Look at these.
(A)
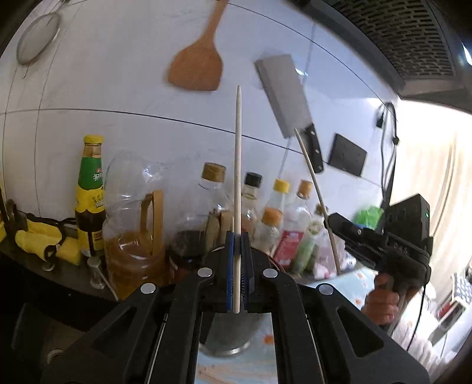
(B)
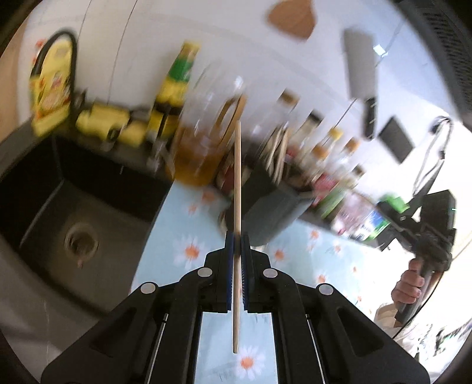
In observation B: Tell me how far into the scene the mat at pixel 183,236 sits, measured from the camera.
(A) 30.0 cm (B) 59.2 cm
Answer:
A
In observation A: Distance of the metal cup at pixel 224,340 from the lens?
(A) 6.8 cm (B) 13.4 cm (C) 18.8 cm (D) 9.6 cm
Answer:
C
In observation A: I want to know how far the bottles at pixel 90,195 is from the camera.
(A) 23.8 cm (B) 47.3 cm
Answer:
A
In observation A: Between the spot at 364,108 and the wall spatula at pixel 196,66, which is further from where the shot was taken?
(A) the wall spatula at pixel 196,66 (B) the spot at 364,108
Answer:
B
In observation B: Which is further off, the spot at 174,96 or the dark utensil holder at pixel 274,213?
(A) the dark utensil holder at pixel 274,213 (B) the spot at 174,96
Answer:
B
